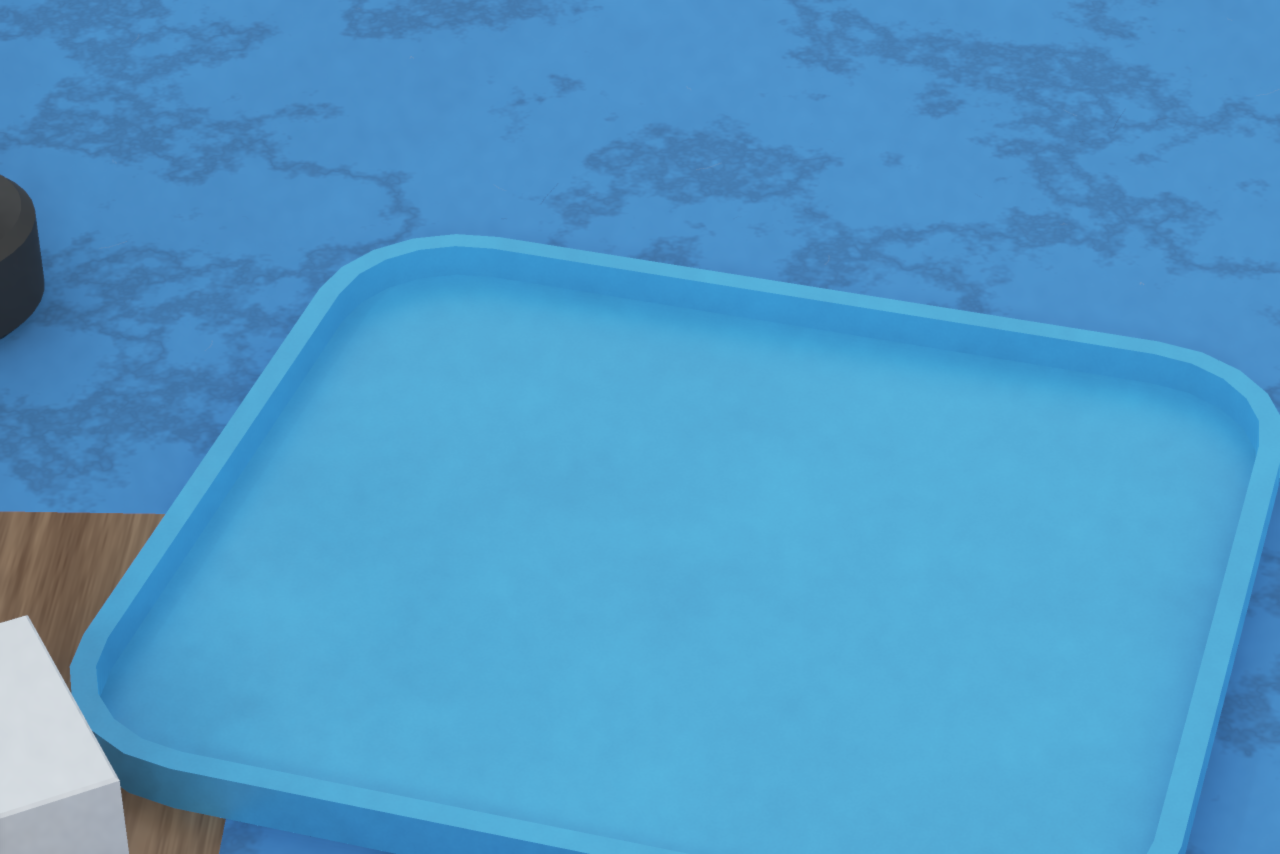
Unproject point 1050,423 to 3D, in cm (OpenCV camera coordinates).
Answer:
(12.6, -0.1, 105.4)

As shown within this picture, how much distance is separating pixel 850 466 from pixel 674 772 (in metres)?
0.148

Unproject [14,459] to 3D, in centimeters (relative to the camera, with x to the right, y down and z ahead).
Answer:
(-19.1, 1.0, 104.9)

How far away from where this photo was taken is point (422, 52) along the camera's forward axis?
1.250 metres

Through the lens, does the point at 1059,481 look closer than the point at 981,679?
No

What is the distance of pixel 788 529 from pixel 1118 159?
24.5 cm

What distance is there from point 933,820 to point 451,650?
14.9 cm

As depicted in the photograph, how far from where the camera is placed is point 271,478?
1.035 metres

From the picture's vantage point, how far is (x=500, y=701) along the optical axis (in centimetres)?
95.0

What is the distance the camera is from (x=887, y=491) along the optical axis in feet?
3.368

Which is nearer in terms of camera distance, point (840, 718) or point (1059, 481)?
point (840, 718)

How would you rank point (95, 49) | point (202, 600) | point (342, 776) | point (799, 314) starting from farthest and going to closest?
point (95, 49)
point (799, 314)
point (202, 600)
point (342, 776)

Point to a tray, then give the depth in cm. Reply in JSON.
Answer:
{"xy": [691, 572], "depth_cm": 99.6}

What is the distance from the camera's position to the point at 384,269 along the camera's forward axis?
3.653ft

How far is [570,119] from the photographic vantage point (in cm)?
121.1

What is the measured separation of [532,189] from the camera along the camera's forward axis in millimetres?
1173

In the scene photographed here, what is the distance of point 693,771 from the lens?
0.926 meters

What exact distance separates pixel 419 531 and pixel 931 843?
19.7cm
